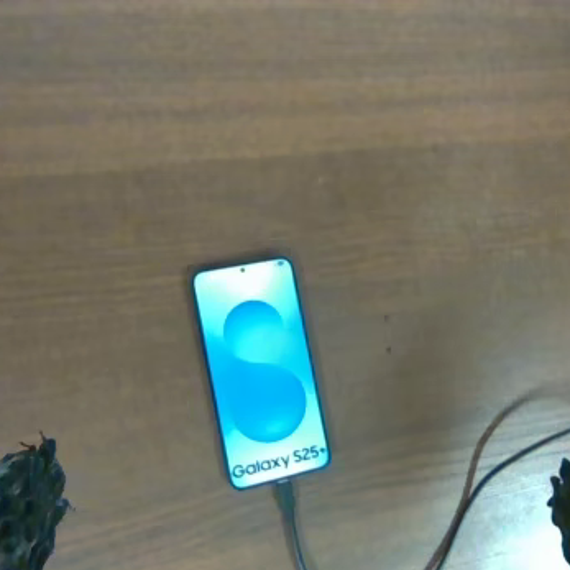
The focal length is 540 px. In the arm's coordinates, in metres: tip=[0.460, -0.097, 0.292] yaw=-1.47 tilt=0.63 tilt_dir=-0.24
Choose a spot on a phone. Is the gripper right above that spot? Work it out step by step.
Phone: at (247, 298)
Going straight down, the gripper lands at: (219, 398)
Offset right in the image ≈ 0.017 m
Offset up in the image ≈ 0.072 m
Image right, in the arm's axes = (cos(yaw), sin(yaw)) = (cos(-1.47), sin(-1.47)) = (0.101, -0.995)
Image up, in the arm's axes = (-sin(yaw), cos(yaw)) = (0.995, 0.101)
Move = offset right × image right + offset up × image up = 0.017 × (0.101, -0.995) + 0.072 × (0.995, 0.101) = (0.073, -0.010) m
Target = tip + move = (0.460, -0.097) + (0.073, -0.010) = (0.533, -0.107) m
Distance to move = √(0.073² + (-0.010)²) = 0.074 m
Lined up (within 0.02 m)? 0.074 ≥ 0.02, so no
